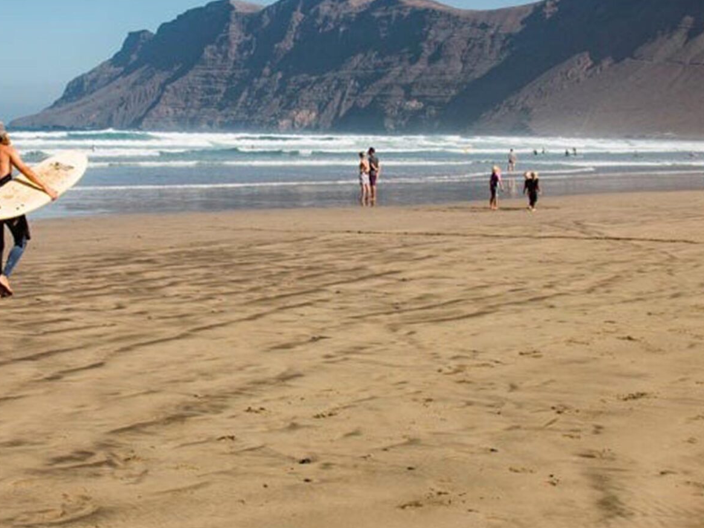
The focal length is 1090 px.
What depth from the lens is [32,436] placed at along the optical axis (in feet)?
17.2

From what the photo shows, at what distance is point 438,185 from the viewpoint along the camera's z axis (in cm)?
3430

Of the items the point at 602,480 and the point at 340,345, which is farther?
the point at 340,345

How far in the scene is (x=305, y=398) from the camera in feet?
20.1

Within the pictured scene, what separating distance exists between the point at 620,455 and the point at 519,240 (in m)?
10.6

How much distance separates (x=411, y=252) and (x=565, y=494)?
9416mm

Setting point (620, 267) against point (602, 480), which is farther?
point (620, 267)

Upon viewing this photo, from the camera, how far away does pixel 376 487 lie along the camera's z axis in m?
4.62

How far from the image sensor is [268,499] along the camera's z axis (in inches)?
175

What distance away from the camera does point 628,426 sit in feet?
18.5

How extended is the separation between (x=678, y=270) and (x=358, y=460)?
7.85 metres

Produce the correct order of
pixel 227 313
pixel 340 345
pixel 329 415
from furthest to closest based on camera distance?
pixel 227 313
pixel 340 345
pixel 329 415

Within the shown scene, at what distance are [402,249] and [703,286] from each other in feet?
14.7

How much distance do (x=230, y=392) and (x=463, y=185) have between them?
28704mm

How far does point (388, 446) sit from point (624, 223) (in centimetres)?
1480

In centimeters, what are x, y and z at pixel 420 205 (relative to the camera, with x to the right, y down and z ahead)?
(154, -137, 2545)

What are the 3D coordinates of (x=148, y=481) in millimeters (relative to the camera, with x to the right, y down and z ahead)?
(-865, 925, 4600)

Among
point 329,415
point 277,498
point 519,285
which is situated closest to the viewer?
point 277,498

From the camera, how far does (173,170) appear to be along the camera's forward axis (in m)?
40.6

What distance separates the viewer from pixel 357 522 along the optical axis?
13.8 feet

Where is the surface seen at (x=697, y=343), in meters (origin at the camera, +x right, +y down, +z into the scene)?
(2.29, 0.52, 7.78)

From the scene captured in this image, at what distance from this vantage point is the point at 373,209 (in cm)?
2319

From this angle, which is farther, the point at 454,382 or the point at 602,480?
the point at 454,382
